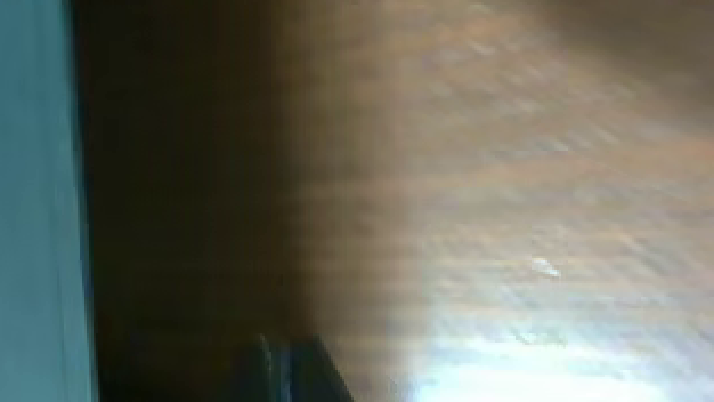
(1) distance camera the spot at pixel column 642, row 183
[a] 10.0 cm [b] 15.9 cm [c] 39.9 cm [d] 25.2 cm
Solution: [b] 15.9 cm
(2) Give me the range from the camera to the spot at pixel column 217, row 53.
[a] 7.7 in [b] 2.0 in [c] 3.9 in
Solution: [a] 7.7 in
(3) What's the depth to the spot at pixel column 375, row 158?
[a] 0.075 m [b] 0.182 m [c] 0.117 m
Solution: [b] 0.182 m
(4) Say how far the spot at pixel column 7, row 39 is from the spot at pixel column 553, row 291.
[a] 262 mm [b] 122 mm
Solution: [b] 122 mm
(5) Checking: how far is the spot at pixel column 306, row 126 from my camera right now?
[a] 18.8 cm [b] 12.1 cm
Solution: [a] 18.8 cm
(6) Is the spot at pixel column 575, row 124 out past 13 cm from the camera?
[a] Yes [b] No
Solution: [a] Yes
